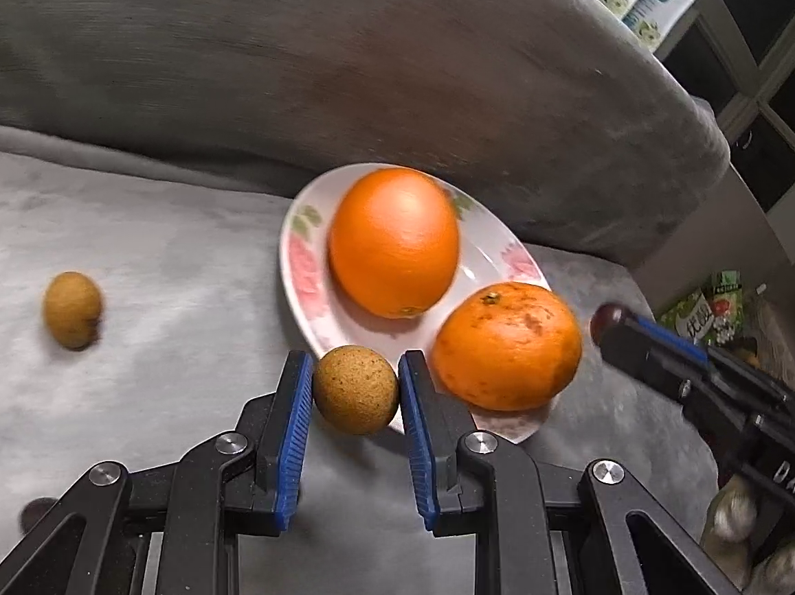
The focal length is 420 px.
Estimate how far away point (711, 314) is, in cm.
55.2
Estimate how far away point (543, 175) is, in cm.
29.8
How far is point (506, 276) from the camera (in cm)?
27.0
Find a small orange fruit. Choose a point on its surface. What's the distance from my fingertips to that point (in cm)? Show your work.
Where the fingertips would meet: at (355, 364), depth: about 13.1 cm
Small orange fruit: at (392, 230), depth: about 18.8 cm
Forward = object depth - fingertip depth = 18.8 - 13.1 = 5.7 cm
Right of the fingertips: about 1.6 cm
Down from the fingertips: about -4.6 cm
Total distance = sqrt(forward^2 + right^2 + down^2) = sqrt(5.7^2 + 1.6^2 + (-4.6)^2) = 7.5 cm
